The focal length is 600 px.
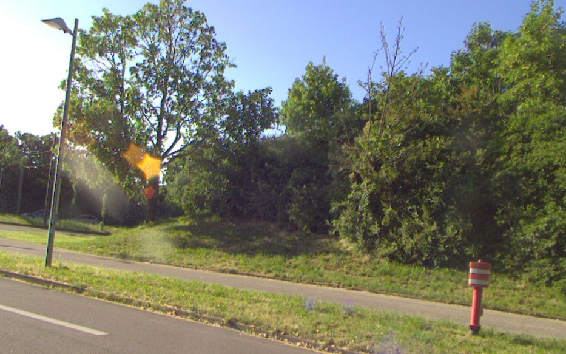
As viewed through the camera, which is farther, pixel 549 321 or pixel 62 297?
pixel 549 321

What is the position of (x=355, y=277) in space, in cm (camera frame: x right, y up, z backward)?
(215, -292, -1806)

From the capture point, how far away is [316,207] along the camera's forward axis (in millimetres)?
22920

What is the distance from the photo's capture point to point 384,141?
64.0 feet

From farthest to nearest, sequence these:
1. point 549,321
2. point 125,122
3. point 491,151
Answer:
point 125,122
point 491,151
point 549,321

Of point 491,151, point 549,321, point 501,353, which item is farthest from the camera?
point 491,151

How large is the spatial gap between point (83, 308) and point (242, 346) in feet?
11.8

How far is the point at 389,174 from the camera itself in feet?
69.2

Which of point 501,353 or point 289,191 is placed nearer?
point 501,353

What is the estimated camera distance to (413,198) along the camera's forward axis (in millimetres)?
20109

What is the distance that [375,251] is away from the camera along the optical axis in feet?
65.8

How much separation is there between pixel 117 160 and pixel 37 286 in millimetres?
15256

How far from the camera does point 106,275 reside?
1470 centimetres

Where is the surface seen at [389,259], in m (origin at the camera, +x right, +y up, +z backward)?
(3.38, -2.55, -19.41)

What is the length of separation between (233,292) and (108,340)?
18.1ft

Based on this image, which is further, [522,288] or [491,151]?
[491,151]

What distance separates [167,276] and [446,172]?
9.57 m

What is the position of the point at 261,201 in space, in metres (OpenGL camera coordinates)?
(-0.93, -1.00, -25.11)

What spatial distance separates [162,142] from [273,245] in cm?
1148

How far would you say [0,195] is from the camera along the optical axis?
7527 centimetres

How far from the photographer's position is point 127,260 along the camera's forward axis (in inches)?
851

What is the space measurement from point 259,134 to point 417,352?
18.1 m

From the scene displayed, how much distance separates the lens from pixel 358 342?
968 cm
